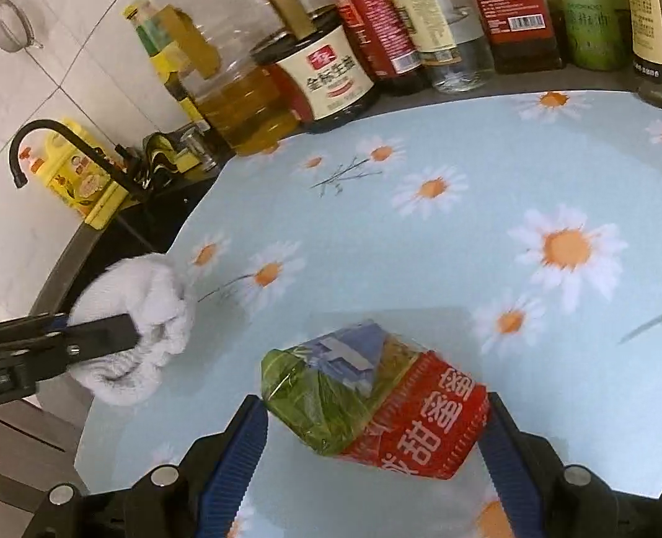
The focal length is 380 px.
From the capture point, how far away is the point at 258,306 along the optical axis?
0.267 m

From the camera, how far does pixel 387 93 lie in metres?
0.368

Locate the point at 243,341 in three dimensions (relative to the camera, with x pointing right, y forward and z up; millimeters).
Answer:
(-60, 252, -49)

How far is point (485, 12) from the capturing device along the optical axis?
253 millimetres

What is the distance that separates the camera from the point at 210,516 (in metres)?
0.068

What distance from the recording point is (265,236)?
0.318 metres

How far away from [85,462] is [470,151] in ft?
1.432

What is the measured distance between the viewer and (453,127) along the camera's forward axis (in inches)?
11.02

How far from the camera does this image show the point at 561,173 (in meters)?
0.199

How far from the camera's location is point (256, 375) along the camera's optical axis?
0.228m

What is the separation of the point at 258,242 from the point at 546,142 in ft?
0.779

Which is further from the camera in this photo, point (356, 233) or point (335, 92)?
point (335, 92)

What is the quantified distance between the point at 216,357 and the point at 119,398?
0.089 meters

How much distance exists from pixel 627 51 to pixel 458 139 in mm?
194

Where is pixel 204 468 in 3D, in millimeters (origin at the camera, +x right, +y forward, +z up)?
(-31, 79, -47)

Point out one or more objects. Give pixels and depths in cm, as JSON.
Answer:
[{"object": "pale blue cloth", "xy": [590, 157], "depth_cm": 19.4}, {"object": "tablecloth", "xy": [652, 194], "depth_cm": 15.6}]

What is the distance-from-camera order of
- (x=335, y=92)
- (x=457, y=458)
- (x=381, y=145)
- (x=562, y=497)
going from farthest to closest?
(x=335, y=92) → (x=381, y=145) → (x=457, y=458) → (x=562, y=497)

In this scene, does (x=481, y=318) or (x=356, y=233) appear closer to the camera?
(x=481, y=318)
